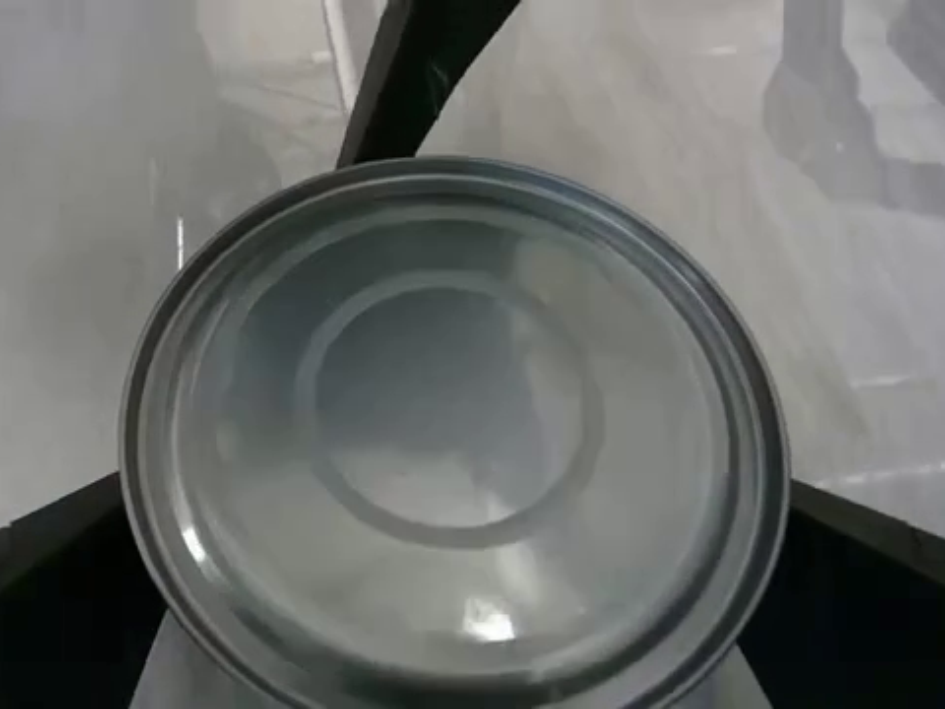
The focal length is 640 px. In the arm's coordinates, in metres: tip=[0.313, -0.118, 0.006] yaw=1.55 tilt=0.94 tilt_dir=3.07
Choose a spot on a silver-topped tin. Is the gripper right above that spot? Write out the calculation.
Silver-topped tin: at (455, 453)
Going straight down, the gripper lands at: (438, 473)
Offset right in the picture ≈ -0.003 m
Offset up in the picture ≈ -0.011 m, after correcting for the viewing angle (in raw pixels, the point is above the landing spot)
Picture right, in the arm's axes = (cos(yaw), sin(yaw)) = (cos(1.55), sin(1.55)) = (0.021, 1.000)
Picture up, in the arm's axes = (-sin(yaw), cos(yaw)) = (-1.000, 0.021)
Move = offset right × picture right + offset up × picture up = -0.003 × (0.021, 1.000) + (-0.011) × (-1.000, 0.021) = (0.011, -0.003) m
Target = tip + move = (0.313, -0.118) + (0.011, -0.003) = (0.324, -0.121) m
Length of the move = √(0.011² + (-0.003)²) = 0.011 m
Lined up (within 0.02 m)? 0.011 < 0.02, so yes
